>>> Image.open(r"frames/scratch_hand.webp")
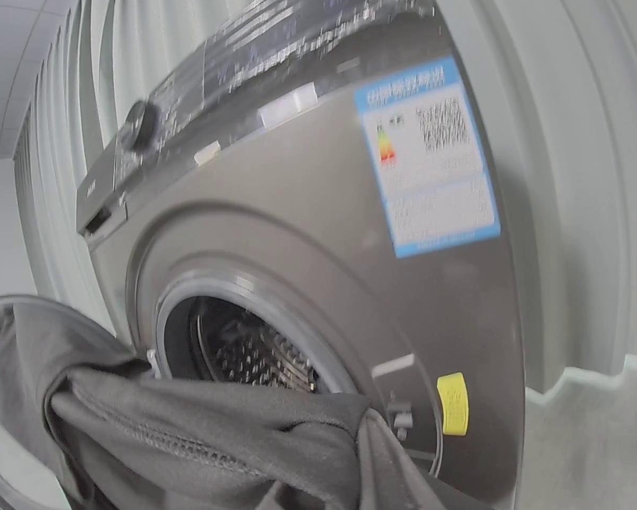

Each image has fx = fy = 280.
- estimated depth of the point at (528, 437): 490 mm.
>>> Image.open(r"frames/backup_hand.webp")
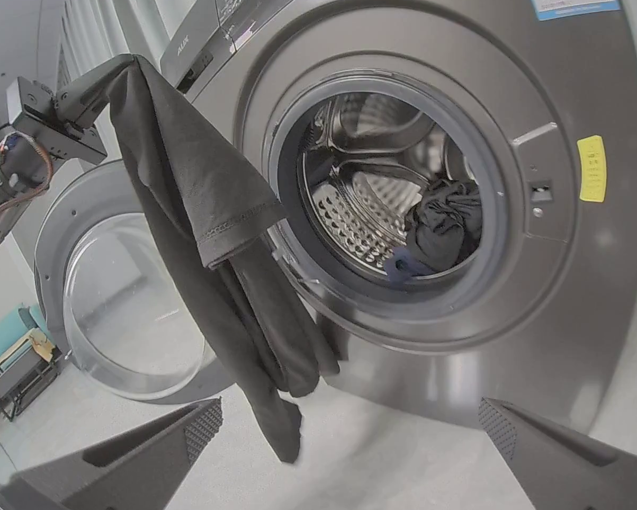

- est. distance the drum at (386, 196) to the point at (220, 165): 499 mm.
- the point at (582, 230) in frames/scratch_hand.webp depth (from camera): 518 mm.
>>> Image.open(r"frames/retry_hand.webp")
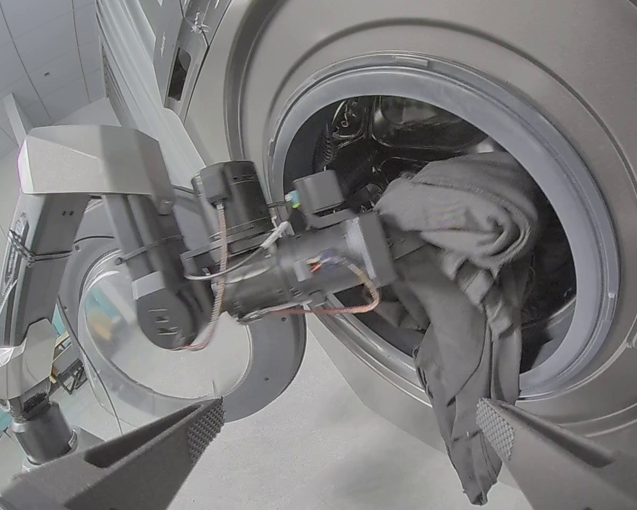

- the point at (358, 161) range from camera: 499 mm.
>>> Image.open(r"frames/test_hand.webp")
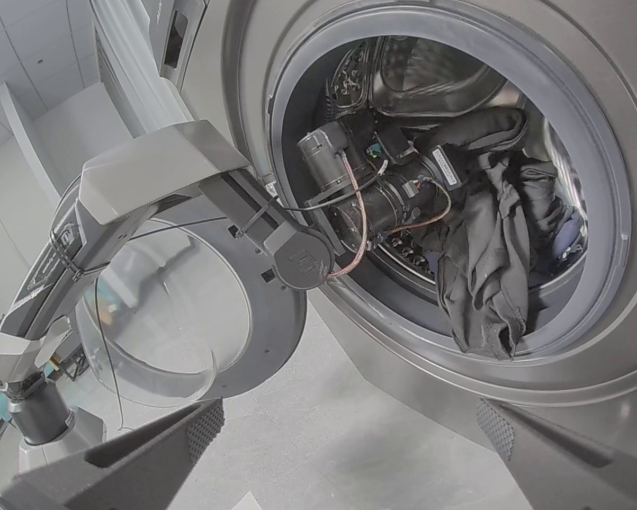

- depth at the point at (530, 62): 81 mm.
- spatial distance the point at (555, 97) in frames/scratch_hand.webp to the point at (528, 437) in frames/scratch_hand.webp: 868 mm.
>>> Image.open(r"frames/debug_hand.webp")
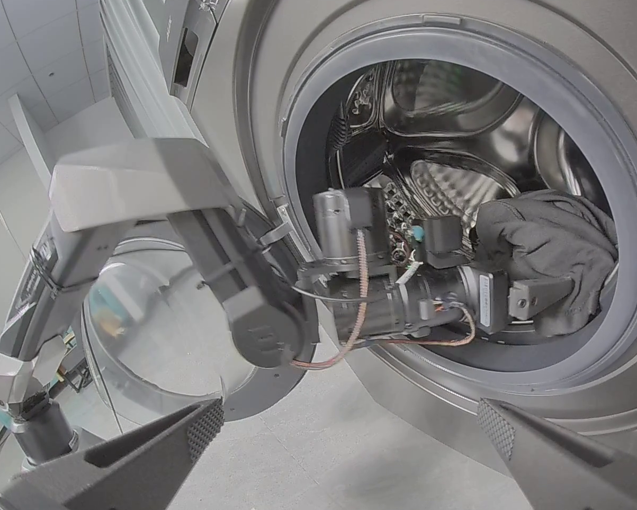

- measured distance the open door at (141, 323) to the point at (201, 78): 357 mm.
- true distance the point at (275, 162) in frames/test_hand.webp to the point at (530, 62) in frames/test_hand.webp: 249 mm.
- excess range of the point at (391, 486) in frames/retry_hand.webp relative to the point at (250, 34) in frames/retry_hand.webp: 251 mm.
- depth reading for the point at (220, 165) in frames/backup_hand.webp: 188 mm.
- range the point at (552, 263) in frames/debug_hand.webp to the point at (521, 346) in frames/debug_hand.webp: 90 mm.
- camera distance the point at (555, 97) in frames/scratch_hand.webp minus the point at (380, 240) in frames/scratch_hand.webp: 307 mm.
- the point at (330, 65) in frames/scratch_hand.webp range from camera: 161 mm.
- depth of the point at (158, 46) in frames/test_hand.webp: 293 mm.
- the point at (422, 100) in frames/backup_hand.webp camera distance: 215 mm.
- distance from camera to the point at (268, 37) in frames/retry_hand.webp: 168 mm.
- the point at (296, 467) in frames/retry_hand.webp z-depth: 560 mm.
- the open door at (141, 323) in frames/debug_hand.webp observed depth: 388 mm.
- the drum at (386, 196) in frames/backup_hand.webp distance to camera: 625 mm.
